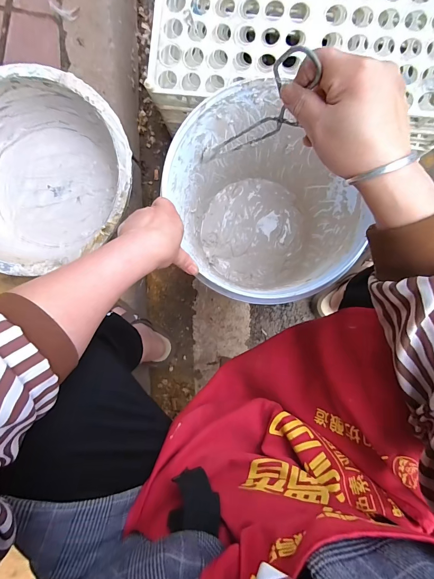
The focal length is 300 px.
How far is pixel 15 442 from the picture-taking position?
227 mm

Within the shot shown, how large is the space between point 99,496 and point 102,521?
2.3cm

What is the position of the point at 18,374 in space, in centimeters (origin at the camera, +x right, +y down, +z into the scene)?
(-13.8, 5.9, 20.8)

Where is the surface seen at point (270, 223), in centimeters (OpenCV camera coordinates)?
(13.2, -16.3, 73.8)

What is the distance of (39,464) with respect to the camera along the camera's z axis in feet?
0.877

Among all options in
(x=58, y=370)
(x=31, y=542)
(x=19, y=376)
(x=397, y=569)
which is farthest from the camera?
(x=31, y=542)

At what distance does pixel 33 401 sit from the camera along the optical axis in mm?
218

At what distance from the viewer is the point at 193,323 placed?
78.6cm

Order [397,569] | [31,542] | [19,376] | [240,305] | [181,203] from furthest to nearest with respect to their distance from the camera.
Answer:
[240,305] → [181,203] → [31,542] → [19,376] → [397,569]

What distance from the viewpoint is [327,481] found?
11.83 inches

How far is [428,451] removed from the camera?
0.804 feet

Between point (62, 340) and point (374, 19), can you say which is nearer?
point (62, 340)

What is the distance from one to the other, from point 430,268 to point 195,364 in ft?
2.095

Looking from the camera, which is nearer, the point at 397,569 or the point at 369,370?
the point at 397,569

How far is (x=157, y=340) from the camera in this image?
639 millimetres

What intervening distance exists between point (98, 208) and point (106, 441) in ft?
1.708

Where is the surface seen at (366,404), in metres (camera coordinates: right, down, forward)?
(0.159, 0.122, 0.319)

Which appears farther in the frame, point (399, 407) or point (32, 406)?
point (399, 407)

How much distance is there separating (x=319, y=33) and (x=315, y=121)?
49.0cm

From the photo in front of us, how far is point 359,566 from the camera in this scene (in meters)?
0.152

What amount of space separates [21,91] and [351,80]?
0.665m

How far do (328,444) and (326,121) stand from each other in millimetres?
313

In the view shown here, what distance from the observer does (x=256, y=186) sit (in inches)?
28.86
